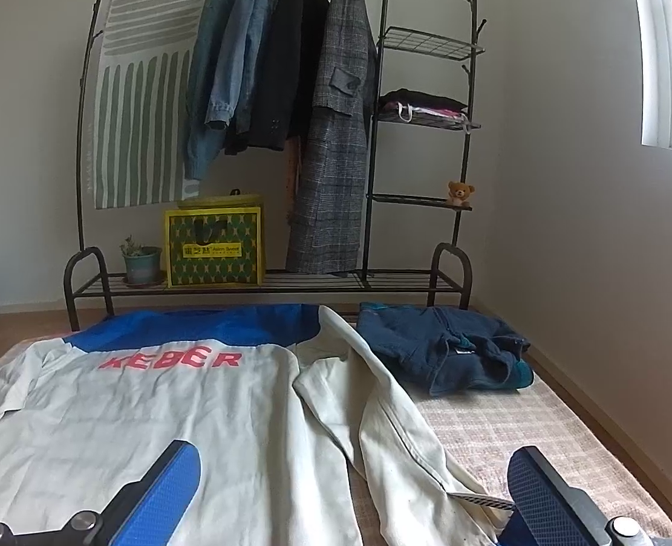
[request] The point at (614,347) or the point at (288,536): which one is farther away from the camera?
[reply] The point at (614,347)
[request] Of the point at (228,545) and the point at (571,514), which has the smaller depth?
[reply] The point at (571,514)
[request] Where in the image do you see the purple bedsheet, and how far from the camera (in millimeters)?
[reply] Not found
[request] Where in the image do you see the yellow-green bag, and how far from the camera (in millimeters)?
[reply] (213,248), 1172mm
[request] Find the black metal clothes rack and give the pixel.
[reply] (282,283)
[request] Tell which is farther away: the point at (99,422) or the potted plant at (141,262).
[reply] The potted plant at (141,262)
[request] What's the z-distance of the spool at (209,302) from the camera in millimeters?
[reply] Not in view
